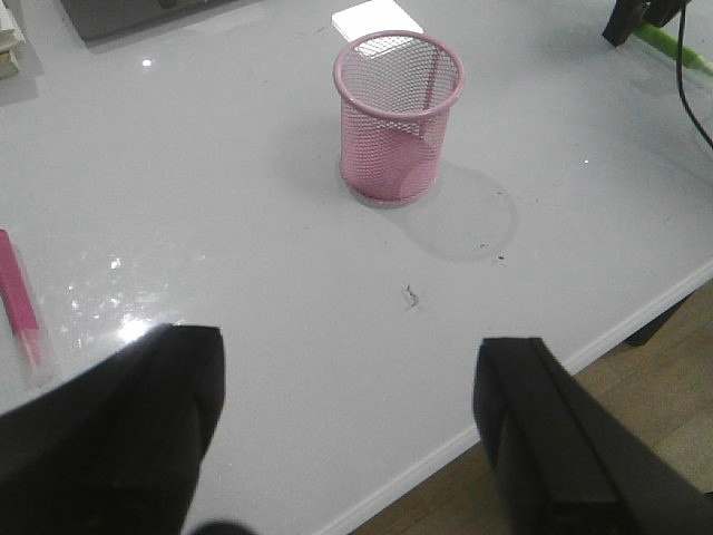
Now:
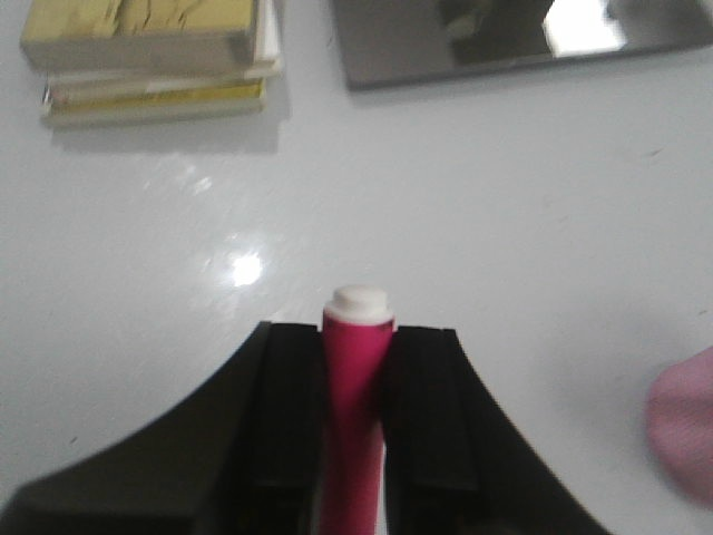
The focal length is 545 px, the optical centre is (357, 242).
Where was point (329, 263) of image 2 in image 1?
[95, 153]
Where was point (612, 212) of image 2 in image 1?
[297, 71]
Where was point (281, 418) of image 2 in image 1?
on the gripper
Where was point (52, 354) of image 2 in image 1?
out of view
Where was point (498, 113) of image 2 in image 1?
[206, 31]
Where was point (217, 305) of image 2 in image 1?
[11, 202]
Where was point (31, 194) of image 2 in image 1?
out of view
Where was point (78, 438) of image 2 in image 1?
out of view
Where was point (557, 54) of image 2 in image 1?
out of view
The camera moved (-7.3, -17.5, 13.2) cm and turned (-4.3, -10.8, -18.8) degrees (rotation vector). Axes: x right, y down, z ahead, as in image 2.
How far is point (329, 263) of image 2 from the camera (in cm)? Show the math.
Match in image 1: (95, 153)
Lens distortion: small
Corrected for the turn = (95, 153) rotated by (4.3, 10.8, 18.8) degrees = (253, 57)
Disparity in y = 57 - 263 = -206 px
Pixels from centre = 57 - 242 = -185 px
Depth = (focal length × move down - pixels from centre × move ahead) / disparity = (545 × (-17.5) - (-185) × 13.2) / (-206) = (-9537.5 - (-2442)) / (-206) = -7095.5 / (-206) = 34.4 cm
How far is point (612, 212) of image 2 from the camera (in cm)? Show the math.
Match in image 1: (297, 71)
Lens distortion: small
Corrected for the turn = (297, 71) rotated by (4.3, 10.8, 18.8) degrees = (465, 31)
Disparity in y = 31 - 212 = -181 px
Pixels from centre = 31 - 242 = -211 px
Depth = (focal length × move down - pixels from centre × move ahead) / disparity = (545 × (-17.5) - (-211) × 13.2) / (-181) = (-9537.5 - (-2785.2)) / (-181) = -6752.3 / (-181) = 37.3 cm
